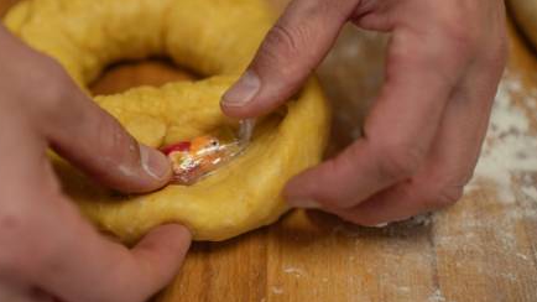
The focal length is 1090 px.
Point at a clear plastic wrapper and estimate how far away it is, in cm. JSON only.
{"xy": [207, 152], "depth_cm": 50.0}
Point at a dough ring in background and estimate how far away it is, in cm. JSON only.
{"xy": [176, 108], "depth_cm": 50.8}
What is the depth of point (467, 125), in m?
0.443
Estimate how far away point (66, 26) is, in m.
0.552
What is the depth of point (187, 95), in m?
0.507
